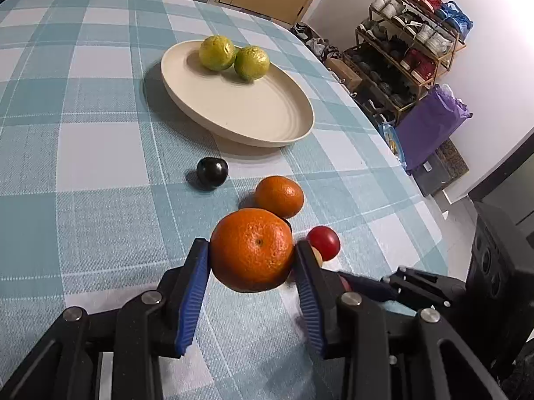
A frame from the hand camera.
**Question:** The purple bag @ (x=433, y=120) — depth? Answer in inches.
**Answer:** The range from the camera to the purple bag @ (x=433, y=120) is 50 in.

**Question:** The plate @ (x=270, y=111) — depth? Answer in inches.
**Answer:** The range from the camera to the plate @ (x=270, y=111) is 13 in.

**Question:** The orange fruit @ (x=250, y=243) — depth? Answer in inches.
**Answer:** The range from the camera to the orange fruit @ (x=250, y=243) is 5 in.

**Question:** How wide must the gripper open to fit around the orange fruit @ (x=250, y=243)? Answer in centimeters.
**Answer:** Measured across, the orange fruit @ (x=250, y=243) comes to 4 cm.

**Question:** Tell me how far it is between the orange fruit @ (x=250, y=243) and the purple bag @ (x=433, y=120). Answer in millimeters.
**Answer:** In the real scene, the orange fruit @ (x=250, y=243) and the purple bag @ (x=433, y=120) are separated by 1585 mm, point to point.

